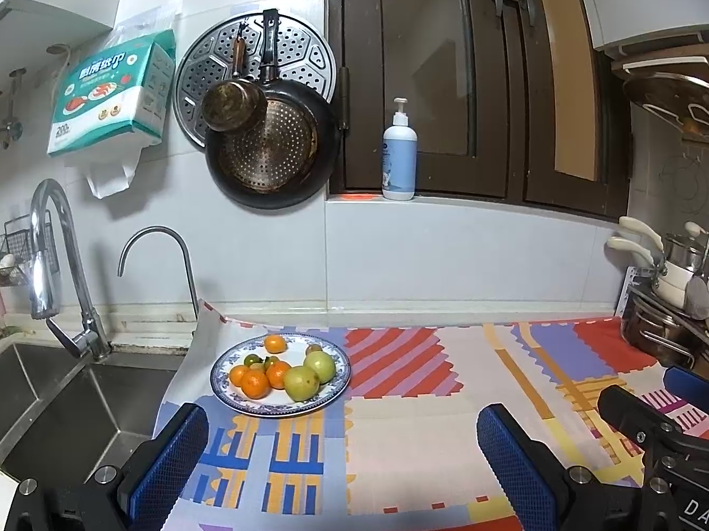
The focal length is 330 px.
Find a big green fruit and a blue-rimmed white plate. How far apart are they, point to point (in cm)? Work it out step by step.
Big green fruit: pixel (300, 380), depth ≈ 42.1 cm
Blue-rimmed white plate: pixel (276, 403), depth ≈ 43.6 cm
Offset in the image plane ≈ 5.2 cm
Depth offset = 43.6 - 42.1 = 1.5 cm
Distance = sqrt(offset in the image plane^2 + depth offset^2) = sqrt(5.2^2 + 1.5^2) = 5.4 cm
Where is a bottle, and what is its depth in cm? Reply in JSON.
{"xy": [400, 140], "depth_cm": 49.0}
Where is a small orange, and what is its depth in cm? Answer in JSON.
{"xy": [256, 387], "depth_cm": 43.4}
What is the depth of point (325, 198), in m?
0.533
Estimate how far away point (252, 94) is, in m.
0.377
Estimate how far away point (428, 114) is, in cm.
53.7
